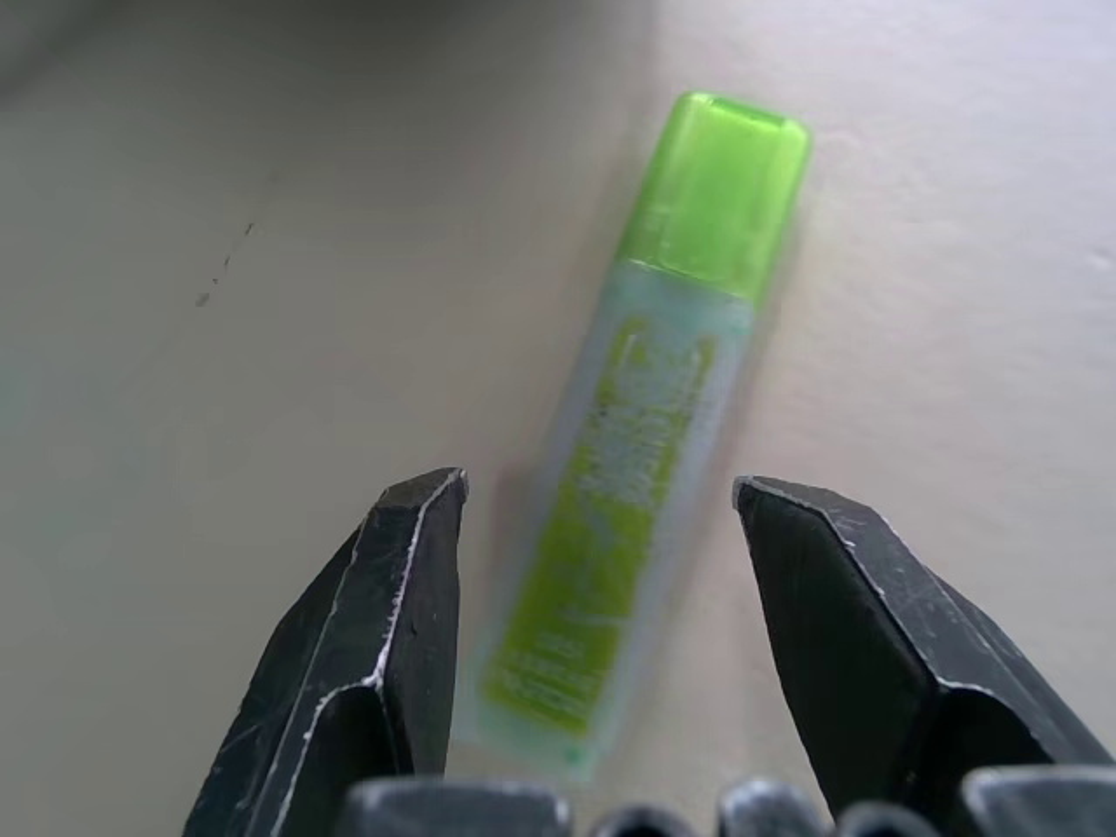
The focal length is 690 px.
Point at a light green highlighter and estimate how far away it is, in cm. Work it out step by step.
Position in the image: (649, 393)
Endpoints: (530, 755), (751, 108)
Size in pixels = √((751 − 530)² + (755 − 108)²) = 684 px
Physical size ≈ 11.3 cm
Depth = focal length × physical size ÷ size in pixels = 690 × 11.3 ÷ 684 = 11.4 cm
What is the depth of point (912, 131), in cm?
12.4
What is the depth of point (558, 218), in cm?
12.4
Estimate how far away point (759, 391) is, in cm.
11.7
